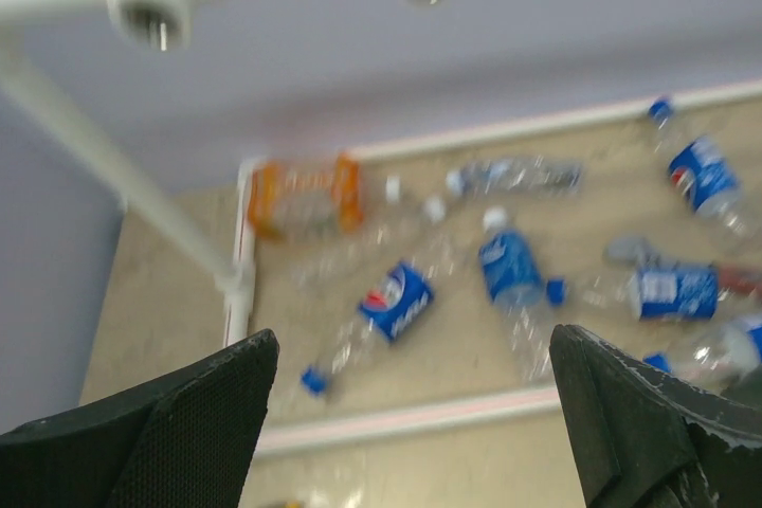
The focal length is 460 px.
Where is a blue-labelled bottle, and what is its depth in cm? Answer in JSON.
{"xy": [705, 182], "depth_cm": 54.7}
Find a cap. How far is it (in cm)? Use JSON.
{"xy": [496, 216], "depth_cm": 56.4}
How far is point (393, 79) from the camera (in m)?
0.587
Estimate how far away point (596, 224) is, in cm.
59.1
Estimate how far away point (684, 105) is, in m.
0.650
